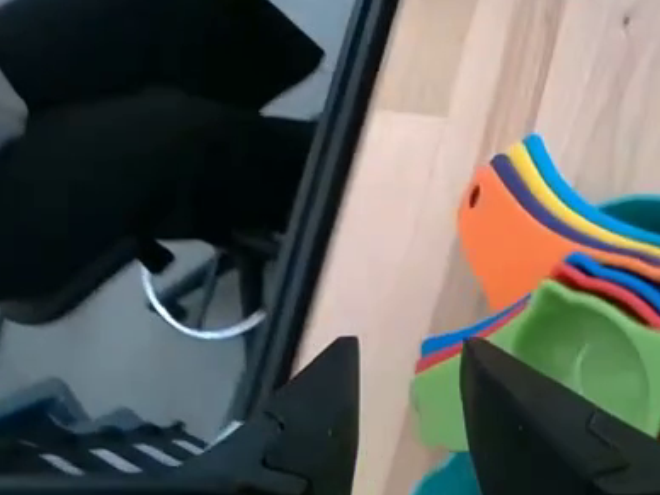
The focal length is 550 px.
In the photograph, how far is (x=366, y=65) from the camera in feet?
1.090

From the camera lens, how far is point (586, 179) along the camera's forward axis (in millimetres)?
253

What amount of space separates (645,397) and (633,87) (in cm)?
16.1

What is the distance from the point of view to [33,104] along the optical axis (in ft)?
2.178

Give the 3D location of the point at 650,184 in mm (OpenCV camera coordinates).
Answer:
(143, -28, 238)

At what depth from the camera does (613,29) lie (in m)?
0.261

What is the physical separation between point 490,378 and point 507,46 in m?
0.247

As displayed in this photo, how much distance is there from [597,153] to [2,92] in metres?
0.625

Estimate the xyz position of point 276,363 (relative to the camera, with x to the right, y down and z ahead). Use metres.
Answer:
(-0.030, 0.067, 0.320)

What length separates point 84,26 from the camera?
0.682m

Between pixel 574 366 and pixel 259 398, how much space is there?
0.198 metres

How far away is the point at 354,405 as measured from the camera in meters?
0.087

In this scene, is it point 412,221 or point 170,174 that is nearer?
point 412,221

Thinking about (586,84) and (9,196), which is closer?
(586,84)

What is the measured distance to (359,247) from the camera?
0.312m

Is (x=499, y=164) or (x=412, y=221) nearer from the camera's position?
(x=499, y=164)

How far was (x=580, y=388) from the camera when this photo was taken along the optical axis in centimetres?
16.9

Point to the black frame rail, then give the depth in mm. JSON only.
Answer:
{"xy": [332, 165], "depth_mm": 327}
